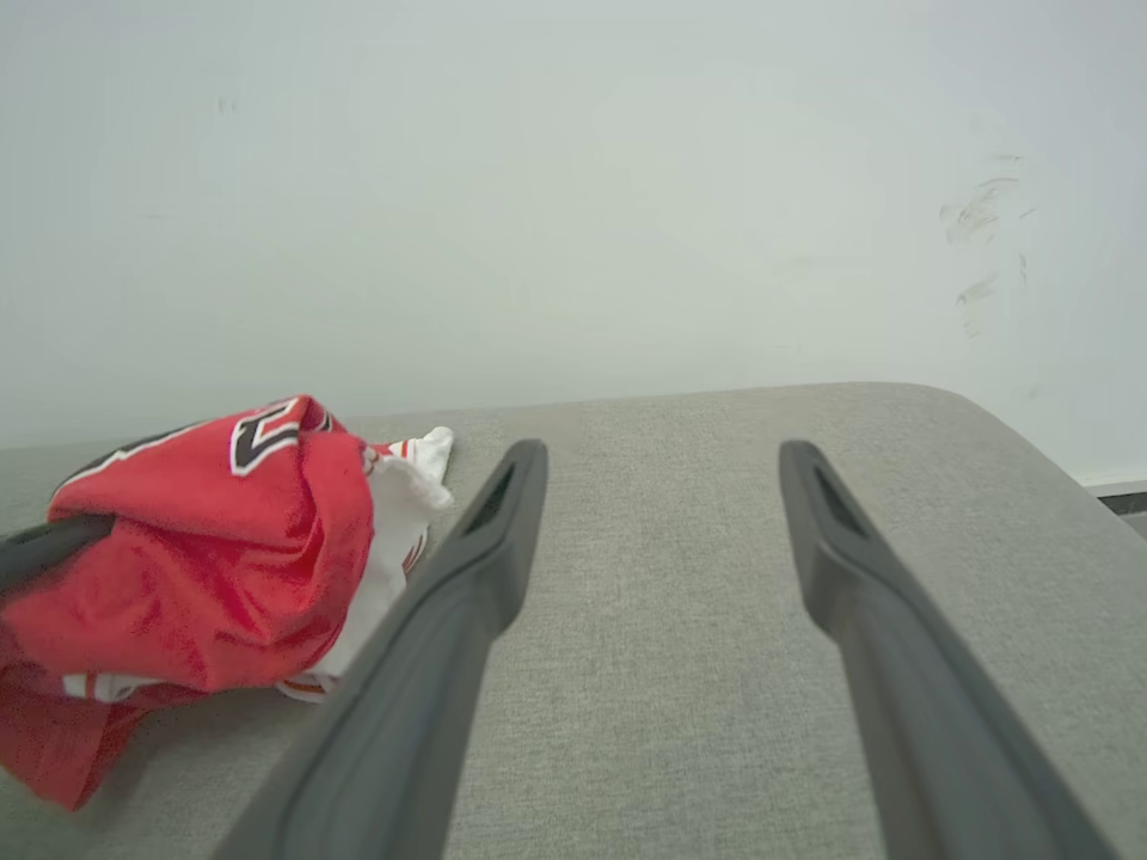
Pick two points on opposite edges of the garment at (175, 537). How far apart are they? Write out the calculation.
Physical size ≈ 9.9 cm
Edge pixels: (133, 445), (243, 687)
Size in pixels = √((243 - 133)² + (687 - 445)²) = 266 px
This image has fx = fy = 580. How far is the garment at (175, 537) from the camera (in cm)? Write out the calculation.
Distance from the camera = focal length · physical size / size in pixels = 580 · 9.9 / 266 = 21.6 cm
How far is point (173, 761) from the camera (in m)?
0.230
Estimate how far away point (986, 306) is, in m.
0.680
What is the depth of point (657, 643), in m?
0.276
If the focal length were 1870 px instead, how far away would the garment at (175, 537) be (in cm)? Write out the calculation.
Distance from the camera = focal length · physical size / size in pixels = 1870 · 9.9 / 266 = 69.6 cm
